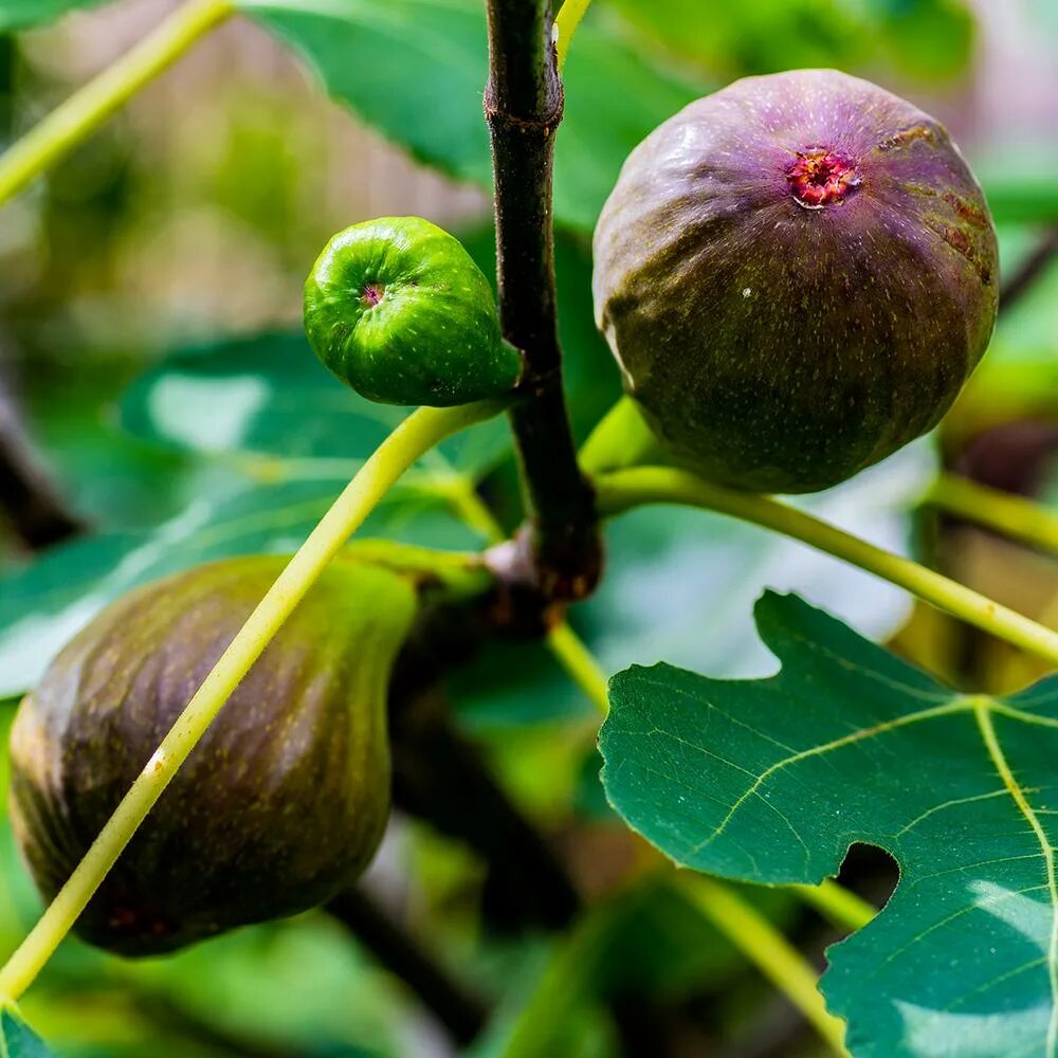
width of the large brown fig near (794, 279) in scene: 5 cm
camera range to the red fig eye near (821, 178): 23 cm
